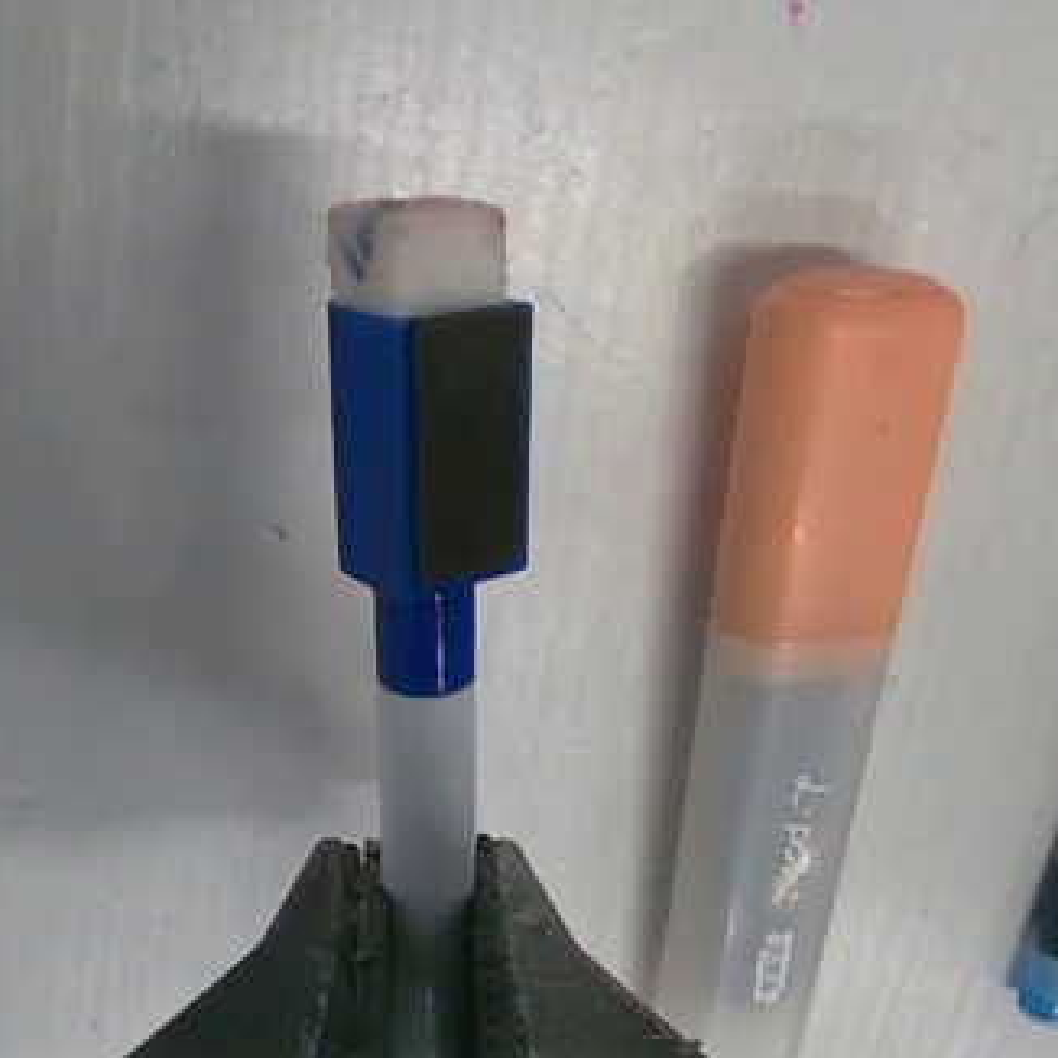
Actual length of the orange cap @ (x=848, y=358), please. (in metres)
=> 0.042 metres
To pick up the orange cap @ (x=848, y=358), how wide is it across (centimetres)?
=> 2.2 centimetres
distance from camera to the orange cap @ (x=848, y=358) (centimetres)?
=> 13.3 centimetres
